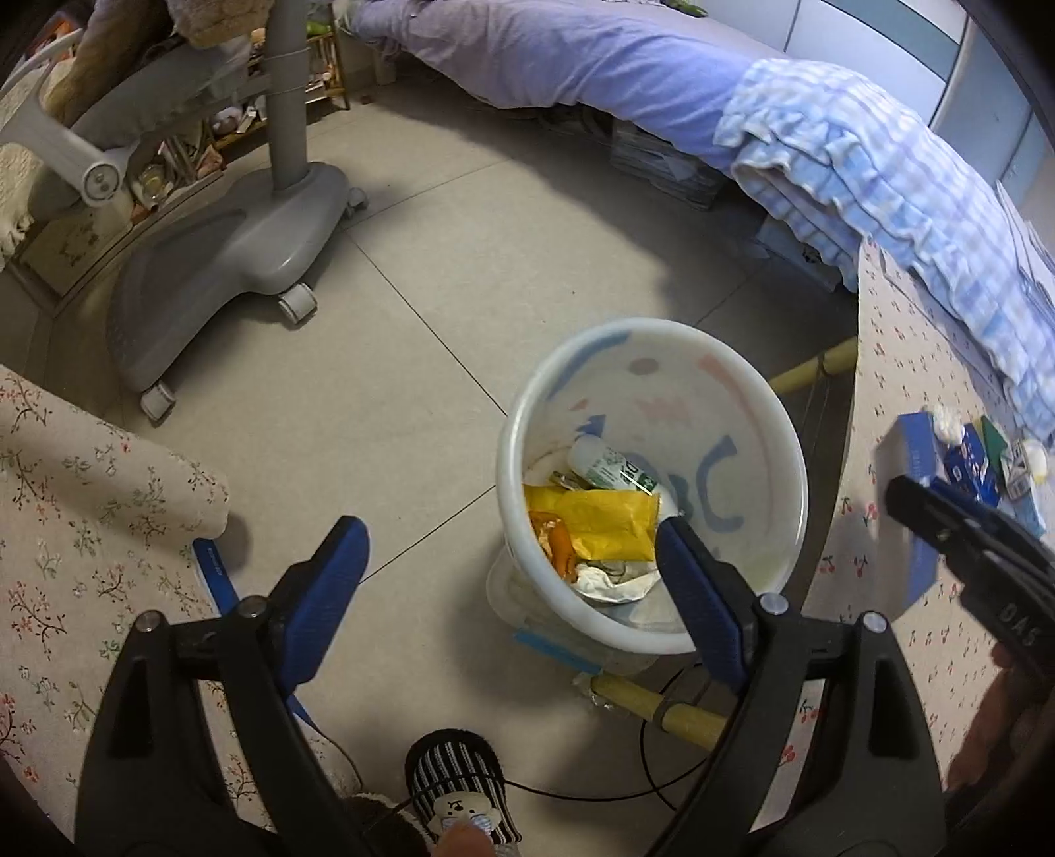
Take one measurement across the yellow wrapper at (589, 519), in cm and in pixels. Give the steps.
Real size ≈ 5.4 cm
Opposite edges: (587, 560), (591, 490)
Size in pixels = sqrt((591 - 587)^2 + (560 - 490)^2) = 70 px
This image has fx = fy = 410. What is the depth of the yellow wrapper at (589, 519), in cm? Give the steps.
Depth = focal length * real size / size in pixels = 410 * 5.4 / 70 = 31.6 cm
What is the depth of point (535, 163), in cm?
81.6
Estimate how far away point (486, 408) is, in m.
0.542
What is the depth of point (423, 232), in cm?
69.6
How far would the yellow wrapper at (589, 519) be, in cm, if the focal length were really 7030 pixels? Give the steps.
Depth = focal length * real size / size in pixels = 7030 * 5.4 / 70 = 542.3 cm
